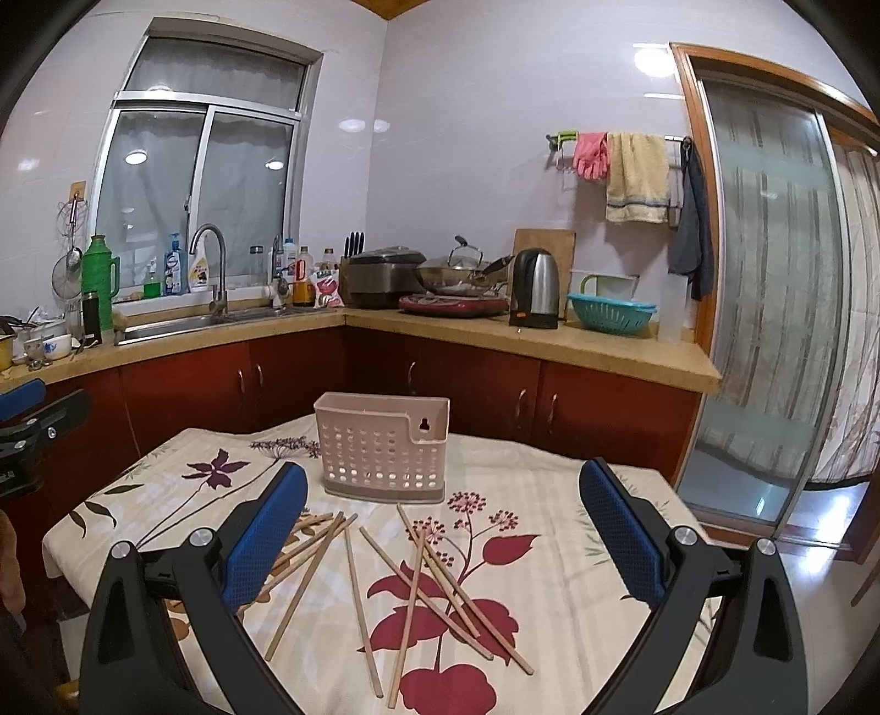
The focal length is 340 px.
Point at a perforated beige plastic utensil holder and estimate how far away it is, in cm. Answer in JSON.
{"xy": [383, 447], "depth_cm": 44.4}
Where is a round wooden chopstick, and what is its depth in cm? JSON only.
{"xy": [356, 589], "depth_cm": 30.5}
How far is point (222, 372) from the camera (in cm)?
80.9
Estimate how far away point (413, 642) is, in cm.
24.7
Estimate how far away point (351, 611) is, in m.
0.28
